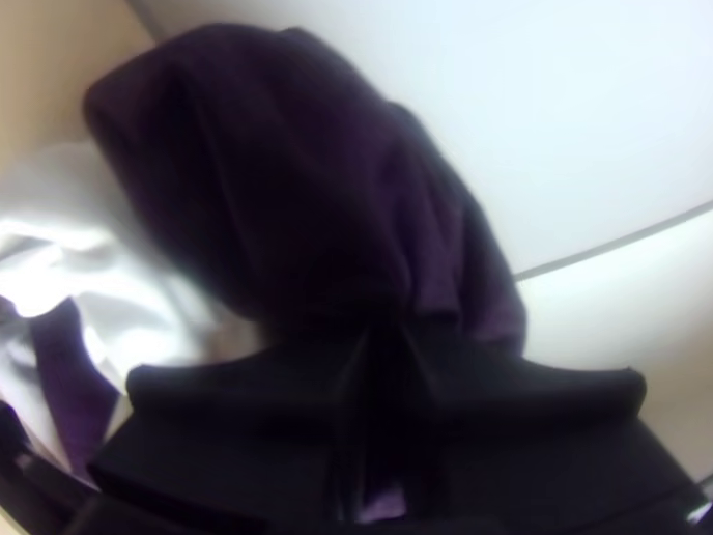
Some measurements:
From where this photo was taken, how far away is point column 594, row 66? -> 307 mm
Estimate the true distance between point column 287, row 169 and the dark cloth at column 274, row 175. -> 5 mm
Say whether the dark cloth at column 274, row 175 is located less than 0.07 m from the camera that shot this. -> no
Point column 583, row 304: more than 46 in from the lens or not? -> no
